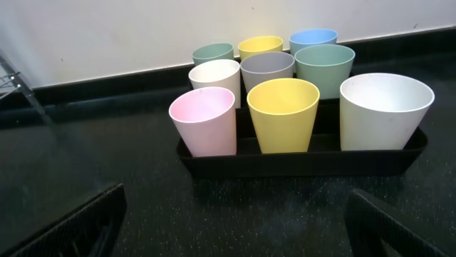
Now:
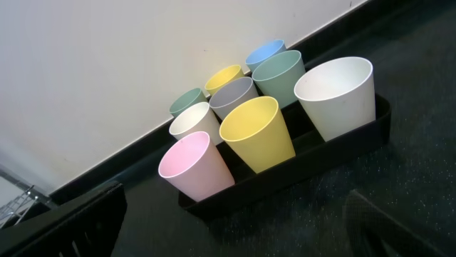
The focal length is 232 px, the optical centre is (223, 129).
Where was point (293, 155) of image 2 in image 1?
[306, 150]
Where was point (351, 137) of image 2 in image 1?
[375, 156]
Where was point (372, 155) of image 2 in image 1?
[383, 180]
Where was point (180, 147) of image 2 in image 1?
[198, 96]
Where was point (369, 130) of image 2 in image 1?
[395, 156]
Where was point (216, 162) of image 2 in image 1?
[230, 125]
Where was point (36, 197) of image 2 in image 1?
[19, 85]
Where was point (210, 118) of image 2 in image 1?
[237, 79]
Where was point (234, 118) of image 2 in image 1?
[267, 90]
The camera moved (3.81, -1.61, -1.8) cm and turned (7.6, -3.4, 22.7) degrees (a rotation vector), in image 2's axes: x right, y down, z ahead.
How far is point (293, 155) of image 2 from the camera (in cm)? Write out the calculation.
Same point in image 1: (306, 150)
Lens distortion: small
Without the rotation = (306, 150) rotated by (-7.6, 3.4, -22.7) degrees = (331, 144)
Parallax in x = 331 - 293 = 38 px
Pixels from centre = 331 - 223 = 108 px
Depth = (focal length * move right - pixels from centre * move ahead) / parallax = (232 * 3.81 - 108 * (-1.8)) / 38 = (883.92 - (-194.4)) / 38 = 1078.32 / 38 = 28.4 cm
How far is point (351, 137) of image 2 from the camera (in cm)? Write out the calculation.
Same point in image 1: (375, 156)
Lens distortion: small
Without the rotation = (375, 156) rotated by (-7.6, 3.4, -22.7) degrees = (401, 121)
Parallax in x = 401 - 351 = 50 px
Pixels from centre = 401 - 223 = 178 px
Depth = (focal length * move right - pixels from centre * move ahead) / parallax = (232 * 3.81 - 178 * (-1.8)) / 50 = (883.92 - (-320.4)) / 50 = 1204.32 / 50 = 24.1 cm
